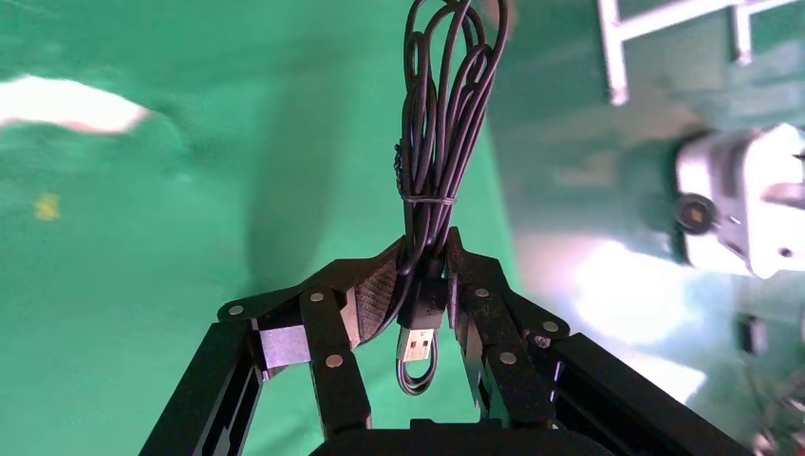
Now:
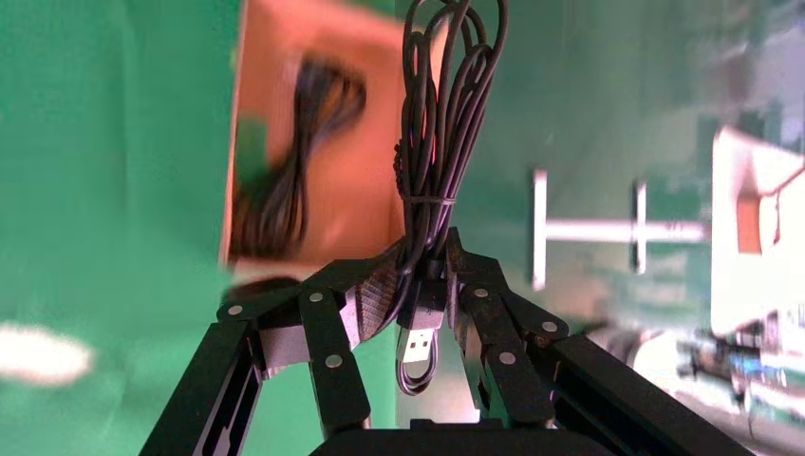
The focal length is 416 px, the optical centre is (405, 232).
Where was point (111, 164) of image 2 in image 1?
out of view
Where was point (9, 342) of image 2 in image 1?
[63, 86]
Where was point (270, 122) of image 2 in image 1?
out of view
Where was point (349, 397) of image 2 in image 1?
on the gripper
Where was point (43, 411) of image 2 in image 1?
[129, 162]
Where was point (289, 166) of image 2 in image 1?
out of view
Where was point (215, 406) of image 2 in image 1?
on the gripper
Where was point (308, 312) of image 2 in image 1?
on the gripper
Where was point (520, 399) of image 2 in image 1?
on the gripper
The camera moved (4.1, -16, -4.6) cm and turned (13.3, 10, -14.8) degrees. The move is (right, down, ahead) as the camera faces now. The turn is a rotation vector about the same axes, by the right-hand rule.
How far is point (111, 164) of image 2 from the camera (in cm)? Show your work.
Match in image 1: out of view, so can't triangulate
Depth ≈ 29.9 cm
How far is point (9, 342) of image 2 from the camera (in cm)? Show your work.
Match in image 1: (63, 86)
Lens distortion: small
With the camera's turn undone = (63, 86) rotated by (-13.3, -10, 14.8) degrees = (2, 76)
Parallax in y = 76 - 342 = -266 px
Pixels from centre = 76 - 232 = -156 px
Depth = (focal length · move down - pixels from centre · move ahead) / parallax = (416 · (-16) - (-156) · (-4.6)) / (-266) = (-6656 - 717.6) / (-266) = -7373.6 / (-266) = 27.7 cm
